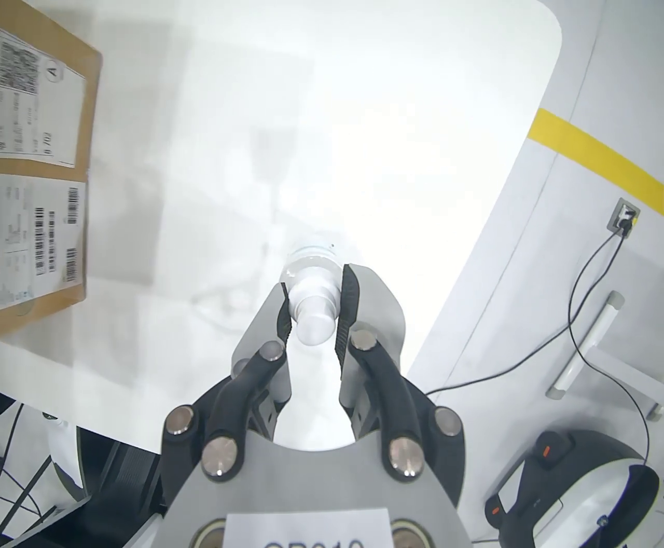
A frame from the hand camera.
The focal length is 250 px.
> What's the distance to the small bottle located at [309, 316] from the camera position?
around 10.2 centimeters
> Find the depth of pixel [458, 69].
around 19.6 centimeters
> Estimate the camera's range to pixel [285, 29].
around 18.8 centimeters
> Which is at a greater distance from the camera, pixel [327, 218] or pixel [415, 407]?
pixel [327, 218]
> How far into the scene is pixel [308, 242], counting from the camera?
around 23.6 centimeters
